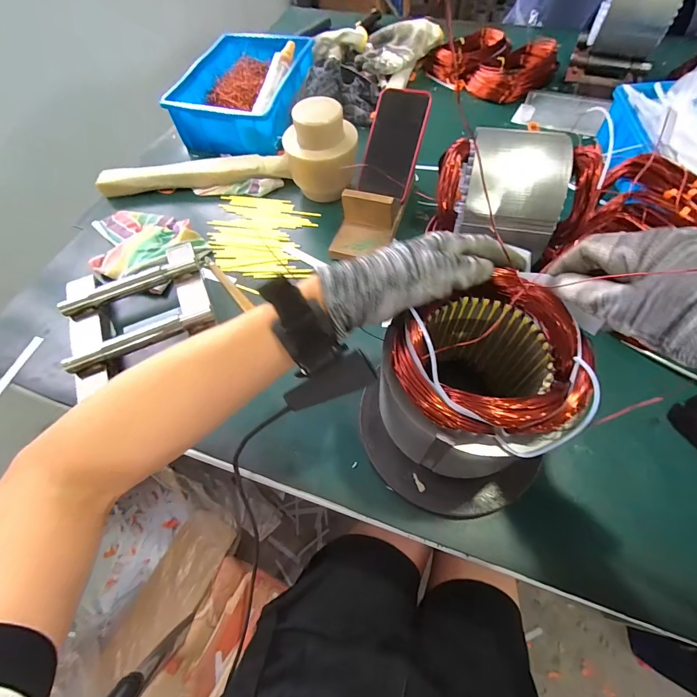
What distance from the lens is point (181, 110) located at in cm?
61.6

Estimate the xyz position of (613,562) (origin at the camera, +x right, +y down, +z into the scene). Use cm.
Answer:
(25.2, 20.4, 34.1)

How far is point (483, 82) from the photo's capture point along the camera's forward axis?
736 mm

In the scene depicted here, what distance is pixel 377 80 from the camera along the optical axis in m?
0.754

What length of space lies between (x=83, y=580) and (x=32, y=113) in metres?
1.334

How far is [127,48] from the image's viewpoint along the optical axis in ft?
3.888

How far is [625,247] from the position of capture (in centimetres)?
22.4

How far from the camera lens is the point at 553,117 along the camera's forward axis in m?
0.676

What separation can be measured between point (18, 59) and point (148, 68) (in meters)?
0.445

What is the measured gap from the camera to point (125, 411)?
211 mm

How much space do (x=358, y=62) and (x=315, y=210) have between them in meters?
0.390

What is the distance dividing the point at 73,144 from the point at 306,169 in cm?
106.2

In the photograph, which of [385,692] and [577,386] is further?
[385,692]

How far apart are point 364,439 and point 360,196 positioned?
33.7cm

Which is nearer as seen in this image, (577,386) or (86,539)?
(86,539)

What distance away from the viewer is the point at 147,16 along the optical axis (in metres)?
1.189

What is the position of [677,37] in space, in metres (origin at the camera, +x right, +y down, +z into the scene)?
(0.715, -0.676, 0.779)

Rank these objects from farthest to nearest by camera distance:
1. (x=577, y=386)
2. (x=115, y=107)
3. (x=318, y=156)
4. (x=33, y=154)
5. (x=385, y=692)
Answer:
(x=115, y=107) > (x=33, y=154) > (x=318, y=156) > (x=385, y=692) > (x=577, y=386)

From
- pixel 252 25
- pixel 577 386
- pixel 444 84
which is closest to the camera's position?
pixel 577 386

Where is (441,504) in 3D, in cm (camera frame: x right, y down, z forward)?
(9.4, 15.7, 36.1)

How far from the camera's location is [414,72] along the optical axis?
0.792 meters

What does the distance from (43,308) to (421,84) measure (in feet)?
2.671

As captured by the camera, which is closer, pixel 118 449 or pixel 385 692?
pixel 118 449
